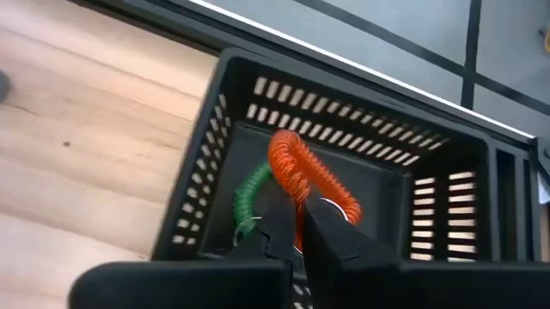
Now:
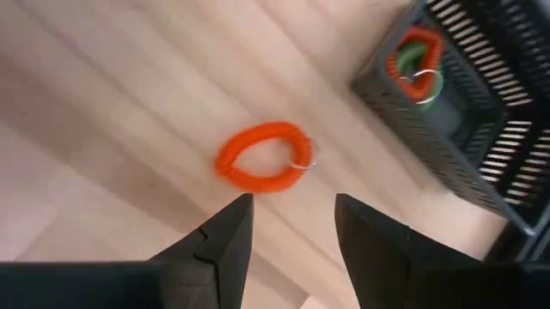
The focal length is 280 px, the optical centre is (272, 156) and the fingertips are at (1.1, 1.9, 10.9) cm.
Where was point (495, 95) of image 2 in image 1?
[385, 162]
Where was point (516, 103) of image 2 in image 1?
[408, 162]
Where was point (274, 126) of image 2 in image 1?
out of view
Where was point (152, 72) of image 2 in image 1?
out of view
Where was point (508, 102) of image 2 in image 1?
[401, 163]
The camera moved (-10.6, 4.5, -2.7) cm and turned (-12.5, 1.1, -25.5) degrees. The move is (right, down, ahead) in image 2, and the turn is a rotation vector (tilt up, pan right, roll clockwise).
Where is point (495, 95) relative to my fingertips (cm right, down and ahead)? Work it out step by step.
Same point in image 1: (385, 162)
Lens distortion: small
With the camera's turn undone = (385, 162) rotated by (12.5, -1.1, 25.5) degrees = (379, 150)
Disparity in x = 379 − 495 = -116 px
Pixels from centre = 379 − 272 = 107 px
Depth = (focal length × move right − pixels from centre × move ahead) ÷ disparity = (280 × (-10.6) − 107 × (-2.7)) ÷ (-116) = (-2968 − (-288.9)) ÷ (-116) = -2679.1 ÷ (-116) = 23.1 cm
Right of the camera ≈ 18.6 cm
Down from the camera ≈ -5.1 cm
From the fingertips = (right, down, depth) − fingertips = (18.6, -5.1, 23.1) − (1.1, 1.9, 10.9) = (17.5, -7.0, 12.2) cm
Would closing now pinch that exact spot? no
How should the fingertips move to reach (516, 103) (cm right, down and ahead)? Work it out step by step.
Same point in image 1: (408, 162)
Lens distortion: small
With the camera's turn undone = (408, 162) rotated by (12.5, -1.1, 25.5) degrees = (399, 159)
Disparity in x = 399 − 516 = -117 px
Pixels from centre = 399 − 272 = 127 px
Depth = (focal length × move right − pixels from centre × move ahead) ÷ disparity = (280 × (-10.6) − 127 × (-2.7)) ÷ (-117) = (-2968 − (-342.9)) ÷ (-117) = -2625.1 ÷ (-117) = 22.4 cm
Right of the camera ≈ 19.7 cm
Down from the camera ≈ -4.3 cm
From the fingertips = (right, down, depth) − fingertips = (19.7, -4.3, 22.4) − (1.1, 1.9, 10.9) = (18.6, -6.2, 11.5) cm
Would closing now pinch that exact spot? no
